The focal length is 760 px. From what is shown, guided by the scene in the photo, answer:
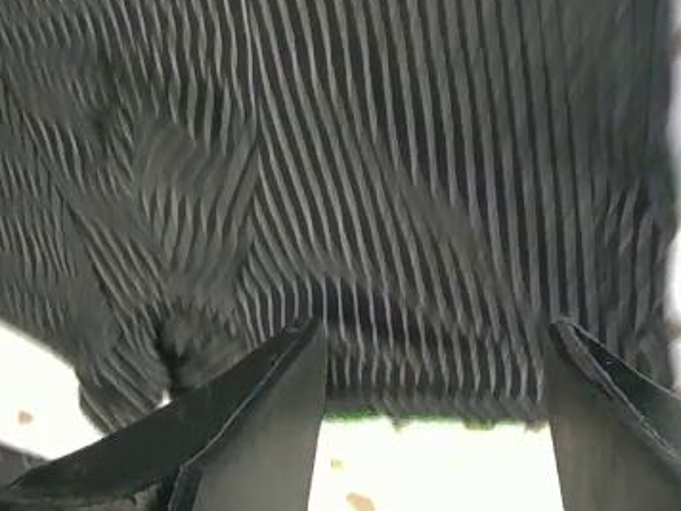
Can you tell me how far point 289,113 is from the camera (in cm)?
21.4

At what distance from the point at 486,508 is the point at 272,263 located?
11.7 cm

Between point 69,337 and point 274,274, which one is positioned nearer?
point 274,274

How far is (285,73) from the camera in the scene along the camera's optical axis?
0.209m

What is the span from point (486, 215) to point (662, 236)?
0.047 meters

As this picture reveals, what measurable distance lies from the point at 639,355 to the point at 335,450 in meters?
0.127

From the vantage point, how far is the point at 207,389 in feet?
0.352

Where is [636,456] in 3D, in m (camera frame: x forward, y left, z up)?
(0.078, -0.032, -0.022)

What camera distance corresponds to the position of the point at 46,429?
0.372 metres

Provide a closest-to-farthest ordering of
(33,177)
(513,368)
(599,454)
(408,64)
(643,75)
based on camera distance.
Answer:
(599,454) → (643,75) → (408,64) → (513,368) → (33,177)

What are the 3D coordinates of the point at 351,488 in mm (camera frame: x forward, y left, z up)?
(295, -5, -91)

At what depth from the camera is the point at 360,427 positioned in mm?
275

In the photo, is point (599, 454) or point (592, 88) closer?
point (599, 454)

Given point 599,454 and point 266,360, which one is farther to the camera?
point 266,360

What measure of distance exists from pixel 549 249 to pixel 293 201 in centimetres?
7.7

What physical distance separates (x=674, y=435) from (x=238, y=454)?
5.0cm

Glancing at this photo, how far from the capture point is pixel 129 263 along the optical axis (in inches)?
10.77

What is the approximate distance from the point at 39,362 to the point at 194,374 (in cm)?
10.4

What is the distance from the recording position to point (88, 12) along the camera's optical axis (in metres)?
0.232

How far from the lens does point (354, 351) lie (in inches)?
9.83

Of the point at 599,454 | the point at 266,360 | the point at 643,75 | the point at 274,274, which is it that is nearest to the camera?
the point at 599,454

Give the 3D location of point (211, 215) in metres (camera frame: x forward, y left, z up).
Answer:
(0.242, 0.040, 0.013)

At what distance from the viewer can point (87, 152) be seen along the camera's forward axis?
0.854ft
